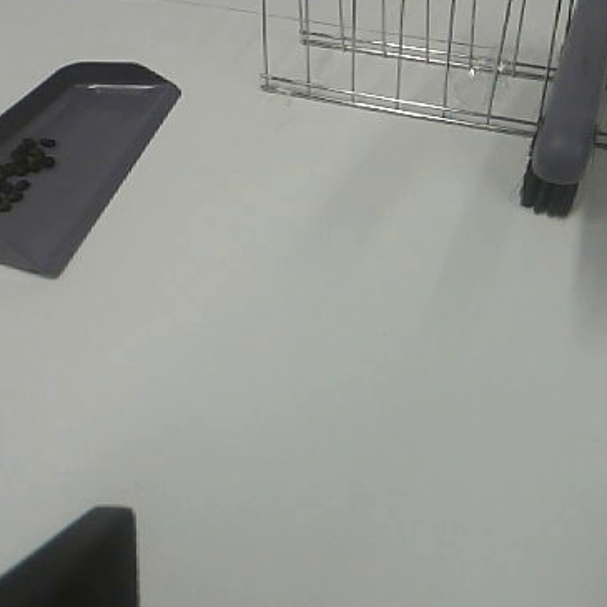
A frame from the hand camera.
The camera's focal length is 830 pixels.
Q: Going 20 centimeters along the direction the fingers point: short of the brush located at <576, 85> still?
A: Yes
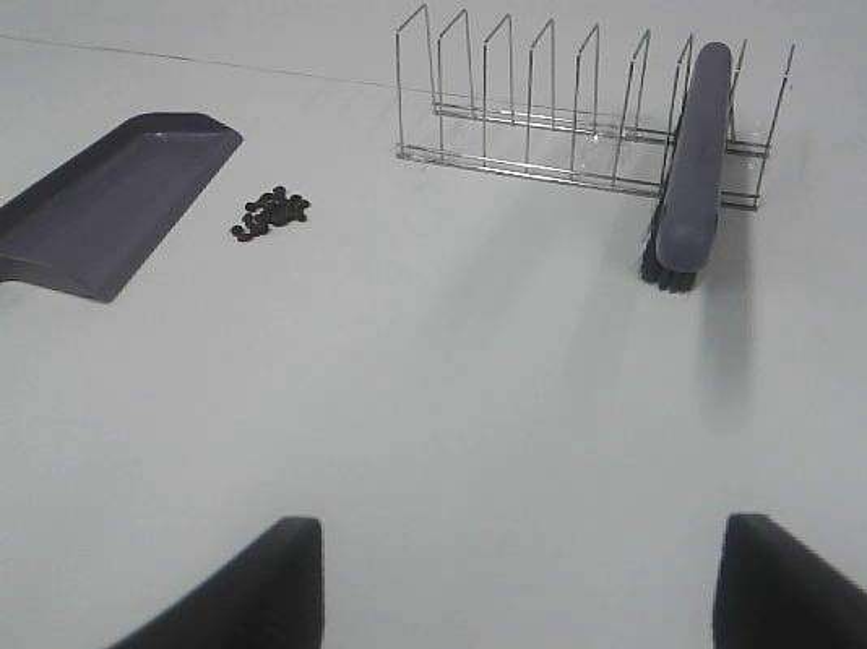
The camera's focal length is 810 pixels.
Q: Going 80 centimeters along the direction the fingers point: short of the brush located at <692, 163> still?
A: No
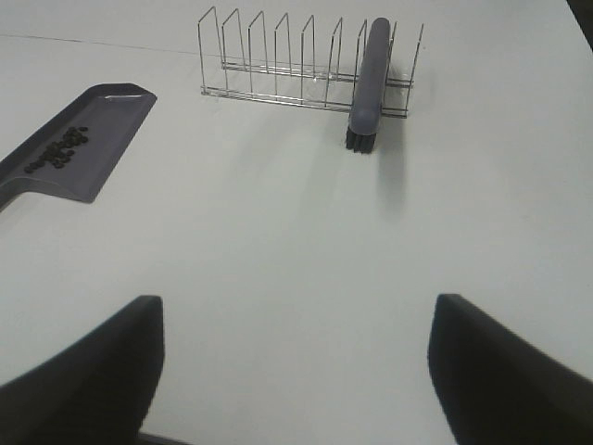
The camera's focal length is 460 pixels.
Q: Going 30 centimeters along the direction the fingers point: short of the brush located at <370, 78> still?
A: Yes
